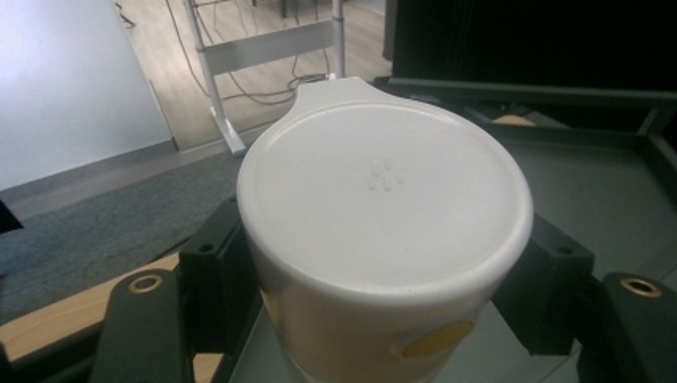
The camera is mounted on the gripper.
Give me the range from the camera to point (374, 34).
303.2 cm.
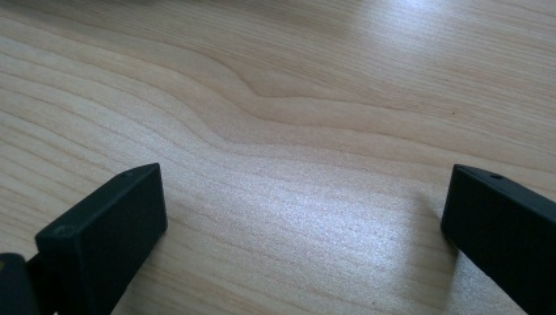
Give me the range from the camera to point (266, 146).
14.1 cm.
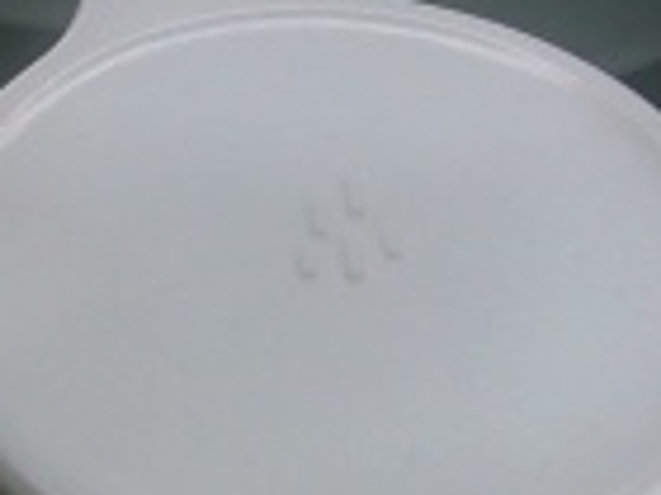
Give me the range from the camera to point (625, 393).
7.4 cm.
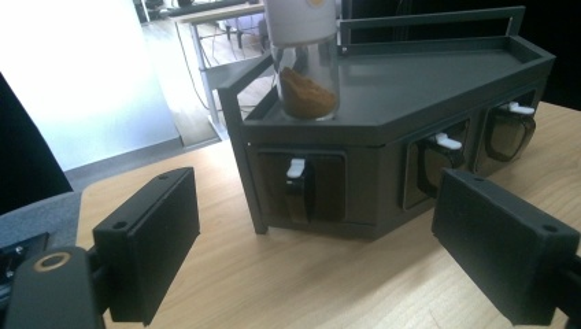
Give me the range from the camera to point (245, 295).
26.1 cm.
